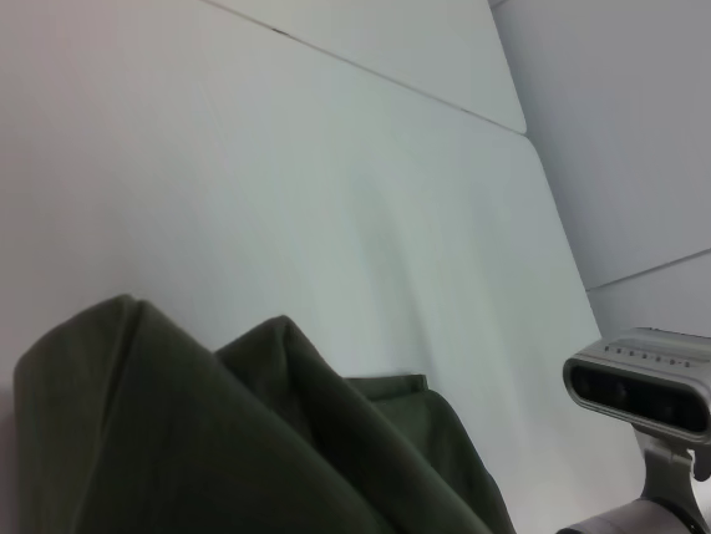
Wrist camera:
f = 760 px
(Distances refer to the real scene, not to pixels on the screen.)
Between pixel x=381, y=143 and pixel x=153, y=96, the distance is 23.7 centimeters.
Measured point to point, pixel x=512, y=344 and pixel x=105, y=66 are 42.9 centimeters apart.
Seen from the camera, of pixel x=512, y=344 and pixel x=105, y=66 the further one is pixel x=512, y=344.
